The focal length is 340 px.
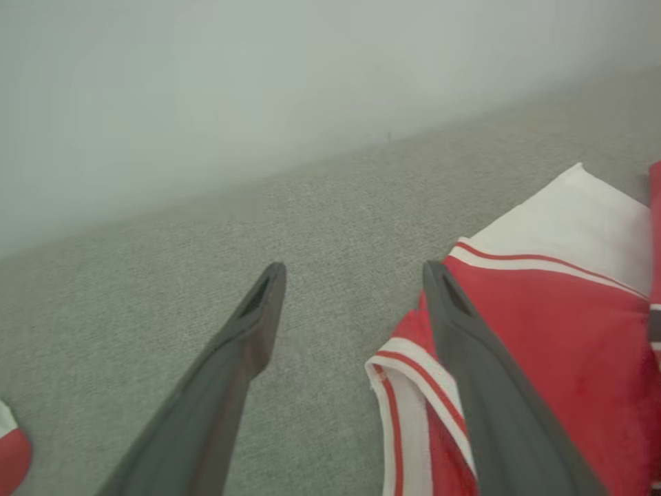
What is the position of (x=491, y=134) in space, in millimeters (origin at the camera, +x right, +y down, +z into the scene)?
(151, -106, 309)

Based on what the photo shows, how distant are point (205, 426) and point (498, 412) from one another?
5.7 centimetres

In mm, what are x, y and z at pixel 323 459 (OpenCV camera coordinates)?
(-3, 93, 144)

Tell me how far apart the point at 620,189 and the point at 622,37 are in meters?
0.443

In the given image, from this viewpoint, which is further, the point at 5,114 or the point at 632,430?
the point at 5,114

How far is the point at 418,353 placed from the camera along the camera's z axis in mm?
154

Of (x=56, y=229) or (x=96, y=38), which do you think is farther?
(x=56, y=229)

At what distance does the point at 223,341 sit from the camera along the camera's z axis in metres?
0.080

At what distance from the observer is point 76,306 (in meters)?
0.223

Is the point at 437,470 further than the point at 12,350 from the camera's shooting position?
No

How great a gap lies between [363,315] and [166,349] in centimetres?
11.3

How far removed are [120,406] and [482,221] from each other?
0.242 m

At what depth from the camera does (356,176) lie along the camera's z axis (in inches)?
11.20

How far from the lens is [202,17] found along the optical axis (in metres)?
0.321

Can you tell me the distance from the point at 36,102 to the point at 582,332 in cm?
46.3

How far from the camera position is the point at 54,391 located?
18.3 centimetres

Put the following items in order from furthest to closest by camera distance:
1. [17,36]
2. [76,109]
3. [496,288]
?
[76,109], [17,36], [496,288]

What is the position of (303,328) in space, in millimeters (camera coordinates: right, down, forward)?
(-15, 45, 188)

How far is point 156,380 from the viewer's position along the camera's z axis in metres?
0.178

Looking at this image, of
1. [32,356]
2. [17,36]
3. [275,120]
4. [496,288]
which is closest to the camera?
[496,288]

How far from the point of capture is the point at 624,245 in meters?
0.200

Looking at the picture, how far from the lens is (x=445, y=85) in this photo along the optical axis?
0.450m

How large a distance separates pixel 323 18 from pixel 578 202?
0.302 metres
